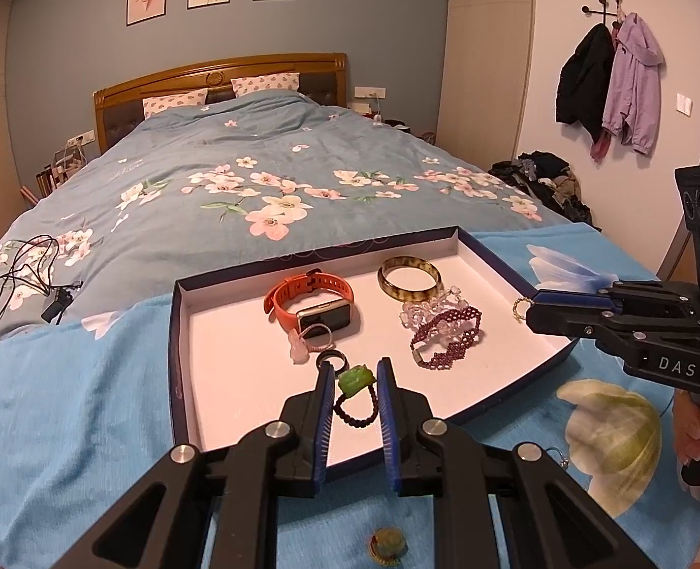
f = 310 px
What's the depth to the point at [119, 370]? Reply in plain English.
19.3 cm or so.
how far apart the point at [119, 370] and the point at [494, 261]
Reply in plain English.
Roughly 35.9 cm in a straight line.
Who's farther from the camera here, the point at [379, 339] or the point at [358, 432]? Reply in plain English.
the point at [379, 339]
